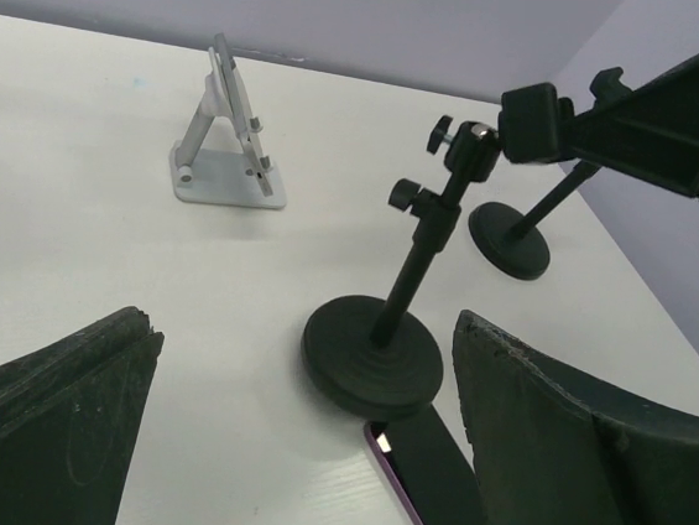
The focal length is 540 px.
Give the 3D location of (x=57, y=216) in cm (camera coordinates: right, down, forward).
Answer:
(-22.9, -3.6, 40.5)

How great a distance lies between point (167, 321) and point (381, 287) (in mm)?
213

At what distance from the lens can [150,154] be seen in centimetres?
48.9

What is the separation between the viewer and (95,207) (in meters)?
0.426

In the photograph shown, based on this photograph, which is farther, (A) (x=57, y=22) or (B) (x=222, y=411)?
(A) (x=57, y=22)

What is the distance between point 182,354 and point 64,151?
21.1 cm

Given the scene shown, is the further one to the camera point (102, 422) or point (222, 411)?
point (222, 411)

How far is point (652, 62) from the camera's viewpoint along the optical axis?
31.79 inches

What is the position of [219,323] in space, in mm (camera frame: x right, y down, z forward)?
(-103, 48, 417)

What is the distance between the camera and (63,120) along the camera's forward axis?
463 mm

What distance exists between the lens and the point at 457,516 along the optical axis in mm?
408

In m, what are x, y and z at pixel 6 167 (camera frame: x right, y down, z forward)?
(-0.274, -0.076, 0.409)

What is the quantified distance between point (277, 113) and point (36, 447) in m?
0.572

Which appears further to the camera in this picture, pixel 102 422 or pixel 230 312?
pixel 230 312

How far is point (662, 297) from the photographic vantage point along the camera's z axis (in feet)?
2.639

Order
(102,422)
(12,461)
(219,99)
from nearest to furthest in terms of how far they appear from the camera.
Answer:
(12,461) → (102,422) → (219,99)

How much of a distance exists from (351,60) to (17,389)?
0.732m

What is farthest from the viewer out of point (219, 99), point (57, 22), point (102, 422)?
point (57, 22)

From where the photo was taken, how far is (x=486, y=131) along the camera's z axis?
0.313m

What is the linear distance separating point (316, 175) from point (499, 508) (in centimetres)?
49.9

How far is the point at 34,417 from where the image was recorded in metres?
0.085

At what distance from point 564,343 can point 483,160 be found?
14.38 inches

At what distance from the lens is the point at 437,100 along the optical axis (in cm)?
82.3
